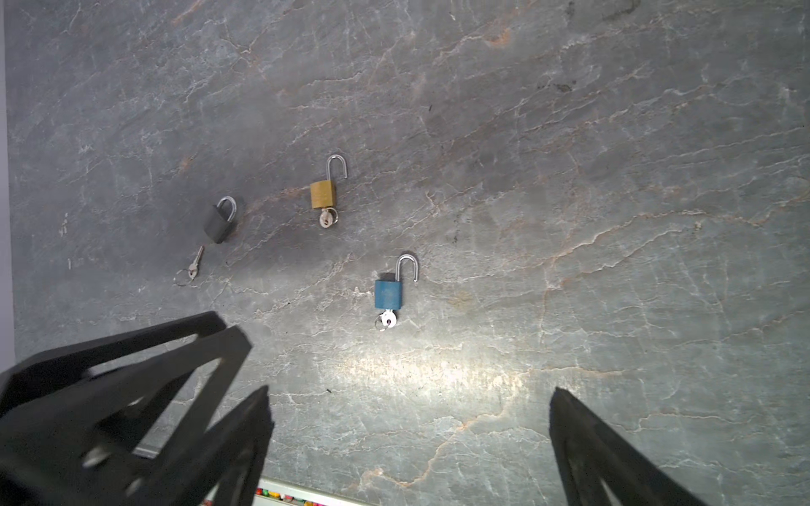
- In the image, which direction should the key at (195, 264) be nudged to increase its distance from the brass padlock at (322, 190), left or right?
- Left.
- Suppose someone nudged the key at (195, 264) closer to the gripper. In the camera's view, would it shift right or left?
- Right.
